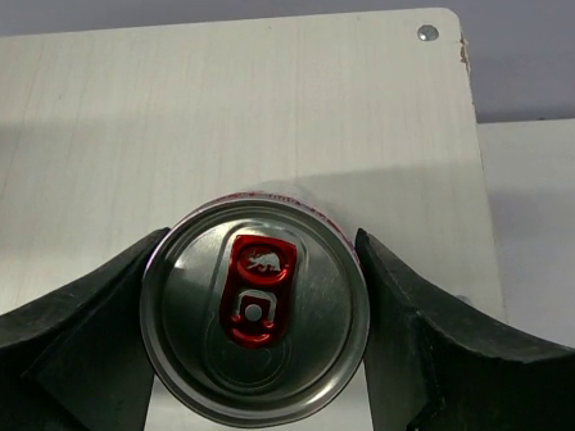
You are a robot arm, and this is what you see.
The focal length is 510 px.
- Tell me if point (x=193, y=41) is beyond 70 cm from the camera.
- No.
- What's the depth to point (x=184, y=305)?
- Estimated at 12.0 cm.
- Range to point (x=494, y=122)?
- Looks like 64.6 cm.
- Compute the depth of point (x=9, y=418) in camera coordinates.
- Approximately 6.4 cm.
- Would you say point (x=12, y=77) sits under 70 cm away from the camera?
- Yes.
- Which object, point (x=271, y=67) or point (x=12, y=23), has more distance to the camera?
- Farther: point (x=12, y=23)
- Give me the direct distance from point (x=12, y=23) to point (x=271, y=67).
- My estimate is 32.4 cm.
